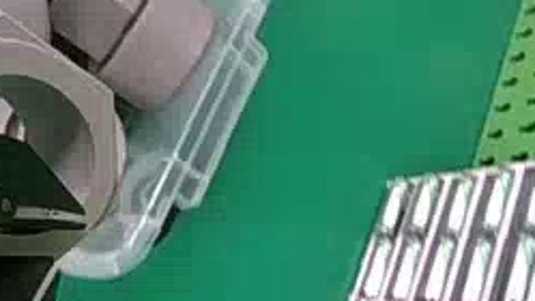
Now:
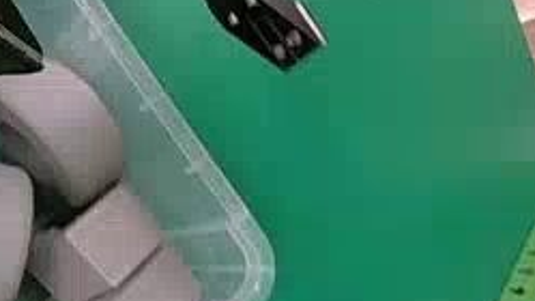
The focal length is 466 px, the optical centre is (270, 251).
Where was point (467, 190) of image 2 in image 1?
out of view
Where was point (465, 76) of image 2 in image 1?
out of view
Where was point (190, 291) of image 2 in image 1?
[203, 18]
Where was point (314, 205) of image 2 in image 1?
out of view
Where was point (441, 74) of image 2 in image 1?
out of view
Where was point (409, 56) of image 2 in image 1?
out of view
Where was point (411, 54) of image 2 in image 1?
out of view
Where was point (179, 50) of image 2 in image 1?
out of view
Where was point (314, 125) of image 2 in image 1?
out of view
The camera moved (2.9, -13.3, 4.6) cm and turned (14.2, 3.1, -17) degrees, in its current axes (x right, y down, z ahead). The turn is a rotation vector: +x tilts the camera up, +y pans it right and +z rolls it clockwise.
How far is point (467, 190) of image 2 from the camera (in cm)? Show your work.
In image 1: out of view, so can't triangulate
Estimated depth: about 76.1 cm
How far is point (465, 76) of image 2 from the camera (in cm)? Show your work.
In image 1: out of view, so can't triangulate
Estimated depth: about 76.2 cm
